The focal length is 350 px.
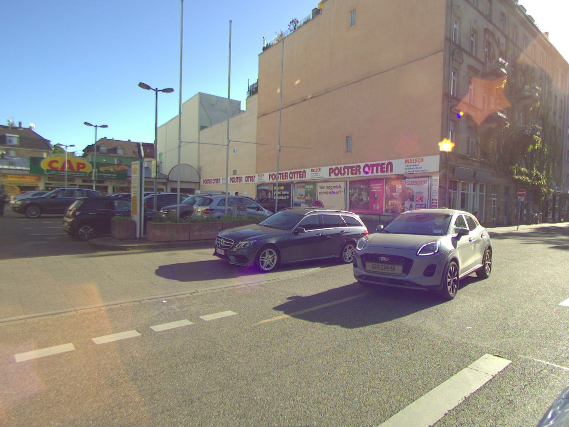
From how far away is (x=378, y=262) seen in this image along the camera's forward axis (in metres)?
6.19

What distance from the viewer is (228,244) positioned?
876cm

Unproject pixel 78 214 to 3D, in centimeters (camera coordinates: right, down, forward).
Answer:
(-678, 4, 1187)

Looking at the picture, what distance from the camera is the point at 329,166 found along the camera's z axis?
1220 inches

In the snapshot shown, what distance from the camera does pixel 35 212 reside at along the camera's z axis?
19552 mm

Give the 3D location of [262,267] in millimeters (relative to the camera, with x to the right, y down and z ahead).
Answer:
(-517, 1223, 8438)

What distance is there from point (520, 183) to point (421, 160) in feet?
46.5

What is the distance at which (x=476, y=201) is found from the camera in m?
26.0

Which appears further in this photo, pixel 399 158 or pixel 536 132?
pixel 536 132

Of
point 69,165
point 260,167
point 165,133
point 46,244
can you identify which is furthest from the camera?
point 165,133

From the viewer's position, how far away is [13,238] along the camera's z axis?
11.8m

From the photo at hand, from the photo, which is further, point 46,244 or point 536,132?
point 536,132

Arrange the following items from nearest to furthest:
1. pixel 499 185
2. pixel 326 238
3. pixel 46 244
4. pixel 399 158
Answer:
pixel 326 238 → pixel 46 244 → pixel 399 158 → pixel 499 185

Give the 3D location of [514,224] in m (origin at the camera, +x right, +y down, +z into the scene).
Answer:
(19.53, 0.89, 29.34)

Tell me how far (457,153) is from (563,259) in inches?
557

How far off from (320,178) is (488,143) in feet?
45.0

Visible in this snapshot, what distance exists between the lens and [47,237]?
40.7 feet

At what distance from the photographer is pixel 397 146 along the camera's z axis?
24.8 meters

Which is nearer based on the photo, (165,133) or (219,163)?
(219,163)

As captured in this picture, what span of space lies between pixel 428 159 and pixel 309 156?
13.0 metres

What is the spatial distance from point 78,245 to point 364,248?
8.67 meters

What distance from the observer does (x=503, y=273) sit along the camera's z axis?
8028 millimetres

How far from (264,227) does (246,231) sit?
20.4 inches
